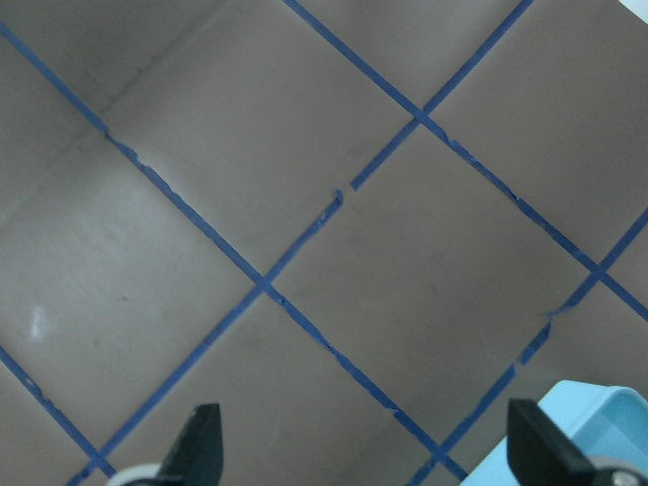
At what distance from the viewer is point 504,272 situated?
467 millimetres

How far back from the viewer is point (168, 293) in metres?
0.483

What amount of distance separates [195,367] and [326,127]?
281mm

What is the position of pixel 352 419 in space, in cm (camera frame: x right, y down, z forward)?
(2.2, 17.7, 46.0)

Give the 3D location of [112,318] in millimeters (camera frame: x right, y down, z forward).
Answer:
(-224, 81, 483)

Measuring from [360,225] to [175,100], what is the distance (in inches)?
9.49

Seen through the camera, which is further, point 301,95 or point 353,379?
point 301,95

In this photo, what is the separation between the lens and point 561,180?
47.5 cm

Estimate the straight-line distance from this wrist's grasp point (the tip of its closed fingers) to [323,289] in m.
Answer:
0.316

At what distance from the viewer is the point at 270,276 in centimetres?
47.9

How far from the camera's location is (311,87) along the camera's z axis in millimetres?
498

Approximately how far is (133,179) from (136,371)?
19.9 centimetres

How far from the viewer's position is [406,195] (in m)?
0.481

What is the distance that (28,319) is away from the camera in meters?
0.488

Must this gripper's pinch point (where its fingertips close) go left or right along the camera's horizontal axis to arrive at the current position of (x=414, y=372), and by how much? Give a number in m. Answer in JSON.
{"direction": "right", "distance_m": 0.072}

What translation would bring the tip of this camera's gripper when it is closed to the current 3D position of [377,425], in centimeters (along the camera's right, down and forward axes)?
(3.5, 12.2, 29.8)

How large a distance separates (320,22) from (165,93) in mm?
184

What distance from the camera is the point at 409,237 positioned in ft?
1.561

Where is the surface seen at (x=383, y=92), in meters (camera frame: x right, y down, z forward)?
(0.056, -0.155, 0.494)

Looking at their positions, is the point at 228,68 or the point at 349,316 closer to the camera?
the point at 349,316

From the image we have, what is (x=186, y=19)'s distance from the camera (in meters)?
0.514

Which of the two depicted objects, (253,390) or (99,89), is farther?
(99,89)

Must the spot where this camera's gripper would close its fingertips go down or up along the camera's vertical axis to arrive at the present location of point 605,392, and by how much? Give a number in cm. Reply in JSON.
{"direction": "down", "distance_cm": 5.9}

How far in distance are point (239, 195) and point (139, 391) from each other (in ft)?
0.732

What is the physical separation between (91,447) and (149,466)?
6.3 centimetres
